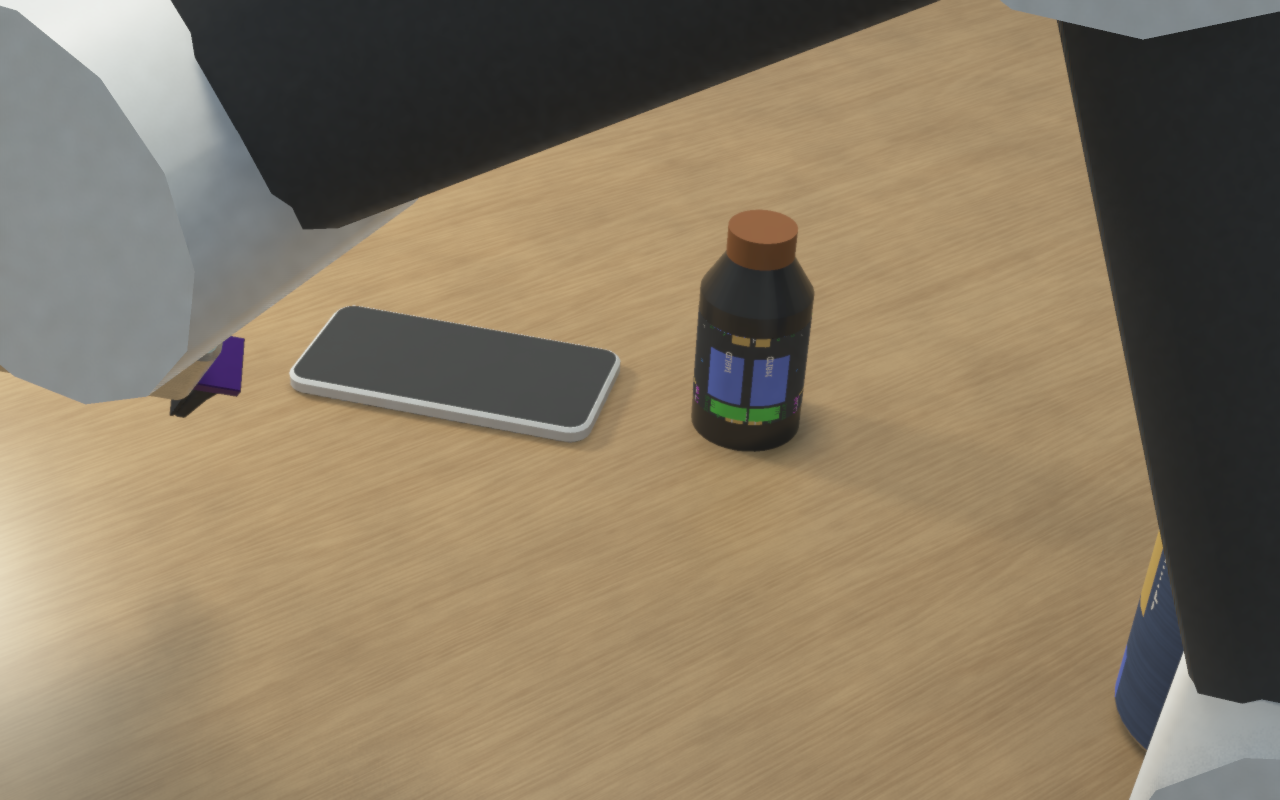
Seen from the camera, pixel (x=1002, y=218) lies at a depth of 0.95 m.
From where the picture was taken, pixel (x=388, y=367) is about 0.78 m away.
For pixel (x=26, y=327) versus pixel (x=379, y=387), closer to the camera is pixel (x=26, y=327).
